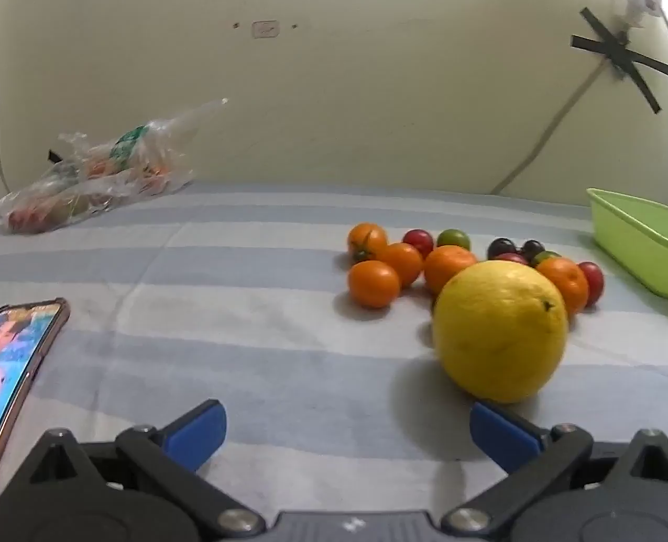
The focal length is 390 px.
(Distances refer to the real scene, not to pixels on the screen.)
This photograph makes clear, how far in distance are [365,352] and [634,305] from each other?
9.02 inches

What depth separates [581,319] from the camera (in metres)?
0.23

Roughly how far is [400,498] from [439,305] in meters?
0.09

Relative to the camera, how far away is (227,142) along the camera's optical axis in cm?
51.9

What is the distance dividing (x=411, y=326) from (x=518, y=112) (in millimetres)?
416

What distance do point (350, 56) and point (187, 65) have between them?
0.733ft

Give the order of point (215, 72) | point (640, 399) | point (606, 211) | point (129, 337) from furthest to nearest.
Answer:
point (215, 72), point (606, 211), point (129, 337), point (640, 399)

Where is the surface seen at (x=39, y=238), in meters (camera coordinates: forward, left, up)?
(0.374, 0.358, 0.050)

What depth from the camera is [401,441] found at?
154 millimetres

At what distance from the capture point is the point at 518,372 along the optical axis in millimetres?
148

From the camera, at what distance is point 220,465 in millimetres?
142

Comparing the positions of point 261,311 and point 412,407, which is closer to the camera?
point 412,407

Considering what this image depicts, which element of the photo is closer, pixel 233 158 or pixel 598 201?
pixel 598 201

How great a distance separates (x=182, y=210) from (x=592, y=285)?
412 millimetres

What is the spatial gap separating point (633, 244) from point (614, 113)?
1.047 feet

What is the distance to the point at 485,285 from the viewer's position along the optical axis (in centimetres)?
15.7

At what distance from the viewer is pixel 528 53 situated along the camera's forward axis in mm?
429

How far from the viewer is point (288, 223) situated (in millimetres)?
374

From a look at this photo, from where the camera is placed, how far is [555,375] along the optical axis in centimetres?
18.4

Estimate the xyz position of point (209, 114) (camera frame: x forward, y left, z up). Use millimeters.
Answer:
(500, 176, 223)

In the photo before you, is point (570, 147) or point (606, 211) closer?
point (606, 211)

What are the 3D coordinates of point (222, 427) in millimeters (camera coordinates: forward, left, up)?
(128, 41, -55)

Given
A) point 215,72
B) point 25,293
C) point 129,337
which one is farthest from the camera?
point 215,72
